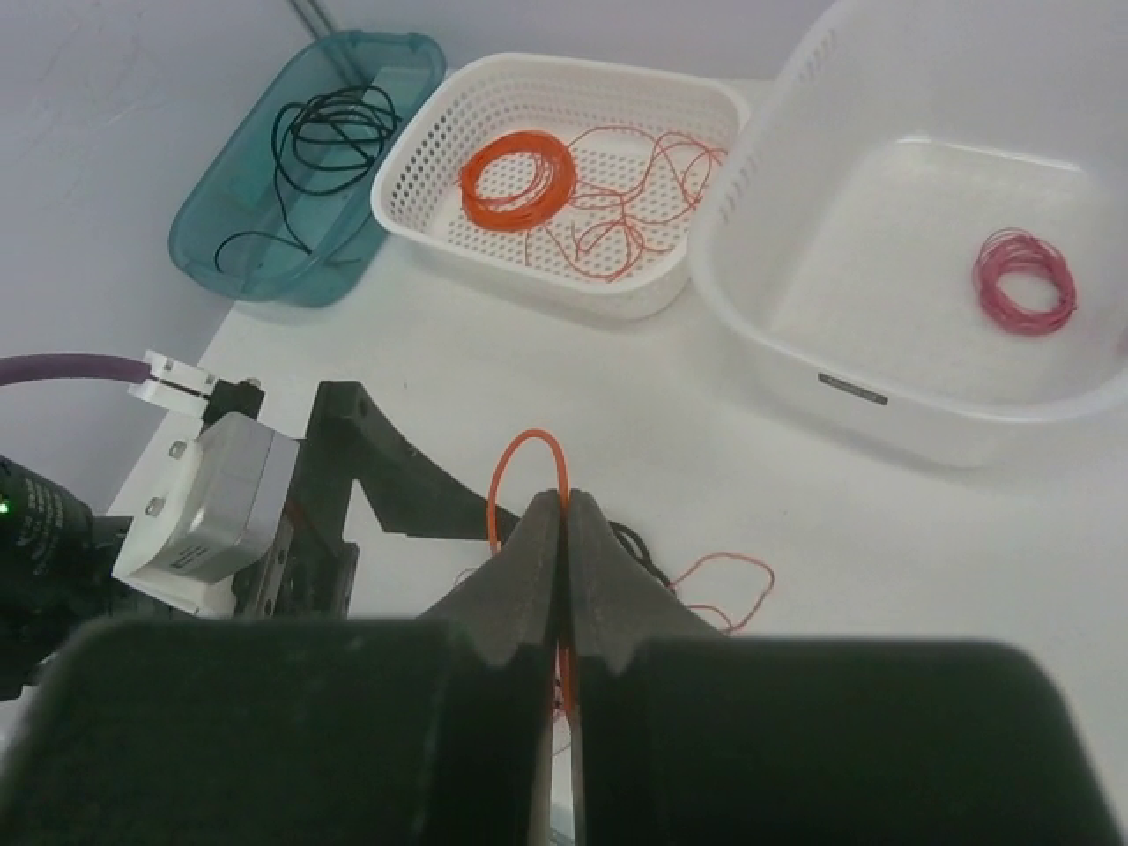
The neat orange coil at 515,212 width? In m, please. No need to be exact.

0.13 meters

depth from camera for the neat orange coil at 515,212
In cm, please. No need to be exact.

72 centimeters

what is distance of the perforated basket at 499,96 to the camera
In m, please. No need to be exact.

0.75 meters

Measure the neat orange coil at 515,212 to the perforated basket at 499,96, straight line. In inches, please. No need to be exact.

6 inches

